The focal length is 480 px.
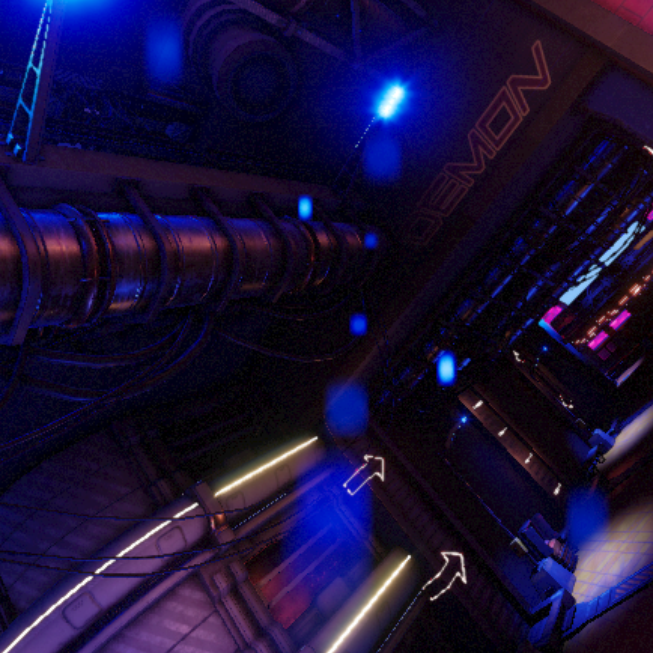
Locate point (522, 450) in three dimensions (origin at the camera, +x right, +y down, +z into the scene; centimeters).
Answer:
(960, 591, 2337)

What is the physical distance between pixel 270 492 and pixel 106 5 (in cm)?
1404

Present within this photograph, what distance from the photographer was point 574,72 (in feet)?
33.6

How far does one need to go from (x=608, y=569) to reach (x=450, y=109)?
48.0ft

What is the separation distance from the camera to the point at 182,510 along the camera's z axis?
13.1 meters

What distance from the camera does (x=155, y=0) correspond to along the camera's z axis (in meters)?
12.7

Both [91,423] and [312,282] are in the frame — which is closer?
[312,282]

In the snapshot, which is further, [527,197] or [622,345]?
[622,345]

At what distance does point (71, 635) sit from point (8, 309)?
8.73 m

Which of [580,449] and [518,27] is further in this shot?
[580,449]

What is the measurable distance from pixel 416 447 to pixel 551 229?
32.6ft

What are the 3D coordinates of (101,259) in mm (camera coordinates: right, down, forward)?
(-3280, -1031, 7338)

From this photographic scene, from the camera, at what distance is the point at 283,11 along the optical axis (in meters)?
9.82

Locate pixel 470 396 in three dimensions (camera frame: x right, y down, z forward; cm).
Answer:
(741, 346, 2450)

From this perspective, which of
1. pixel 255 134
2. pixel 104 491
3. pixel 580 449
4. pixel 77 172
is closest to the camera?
pixel 77 172

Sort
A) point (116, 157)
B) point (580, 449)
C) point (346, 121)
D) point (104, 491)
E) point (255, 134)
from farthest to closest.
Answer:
point (580, 449) > point (255, 134) > point (346, 121) > point (104, 491) > point (116, 157)

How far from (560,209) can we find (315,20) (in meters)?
9.34

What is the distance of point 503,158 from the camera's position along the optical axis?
37.9ft

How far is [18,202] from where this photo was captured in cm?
756

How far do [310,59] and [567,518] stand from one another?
65.5 feet

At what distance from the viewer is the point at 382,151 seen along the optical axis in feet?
45.9

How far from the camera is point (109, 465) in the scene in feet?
46.3

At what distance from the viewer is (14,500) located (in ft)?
44.9
